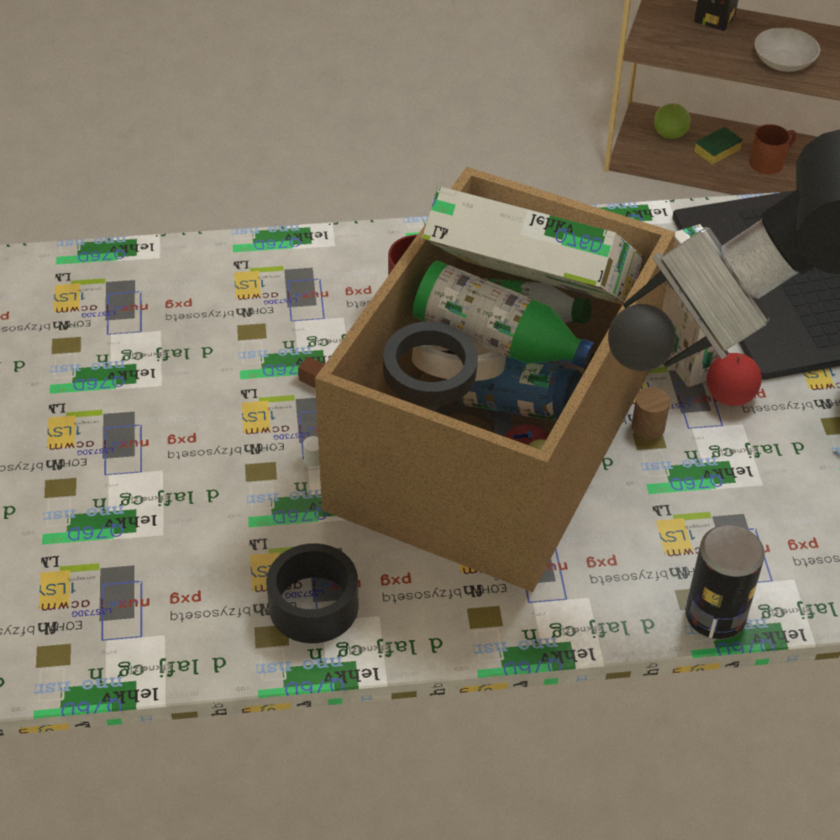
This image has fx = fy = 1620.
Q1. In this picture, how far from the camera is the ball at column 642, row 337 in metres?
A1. 1.57 meters.

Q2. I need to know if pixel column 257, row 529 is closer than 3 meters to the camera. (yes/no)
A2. Yes.

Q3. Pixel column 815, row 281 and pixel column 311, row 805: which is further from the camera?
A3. Pixel column 311, row 805.

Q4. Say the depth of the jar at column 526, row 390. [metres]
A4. 1.83 meters.

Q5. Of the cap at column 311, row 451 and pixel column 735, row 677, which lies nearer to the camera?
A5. The cap at column 311, row 451.

